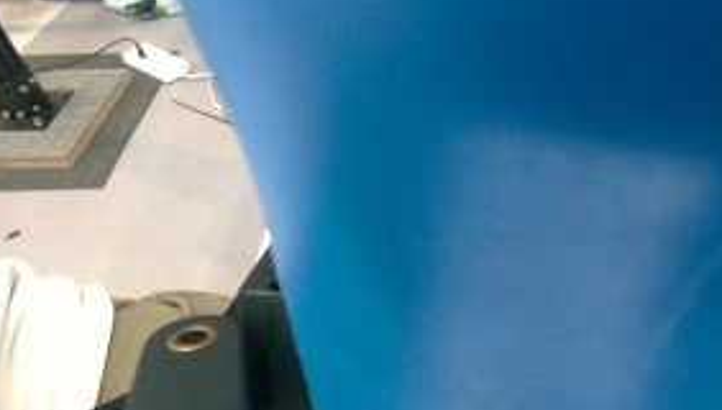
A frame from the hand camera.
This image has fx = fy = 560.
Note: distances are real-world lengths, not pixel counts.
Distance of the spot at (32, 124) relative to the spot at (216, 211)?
I get 2.0 feet.
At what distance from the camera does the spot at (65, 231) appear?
I'd say 4.2 feet.
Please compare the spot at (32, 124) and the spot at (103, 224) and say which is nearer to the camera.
Going with the spot at (103, 224).
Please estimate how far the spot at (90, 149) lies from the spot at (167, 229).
About 1.2 feet.
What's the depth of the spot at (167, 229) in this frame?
Close to 4.1 feet.
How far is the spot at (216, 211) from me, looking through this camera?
Estimated at 4.2 feet.
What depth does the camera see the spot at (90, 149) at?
Maybe 4.8 feet.
